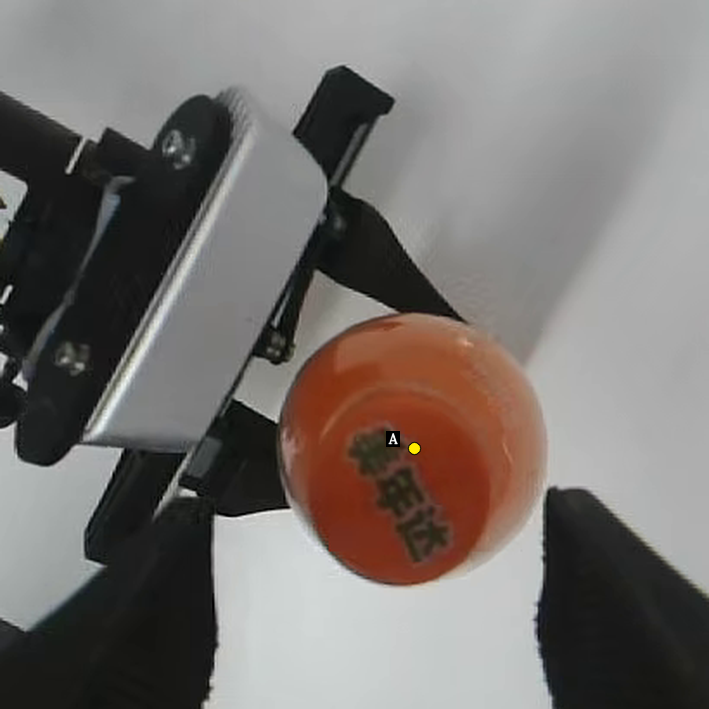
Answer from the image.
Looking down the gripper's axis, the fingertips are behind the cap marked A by 0.9 cm.
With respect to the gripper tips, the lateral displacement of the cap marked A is 0.5 cm to the right.
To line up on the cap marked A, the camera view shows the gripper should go up.
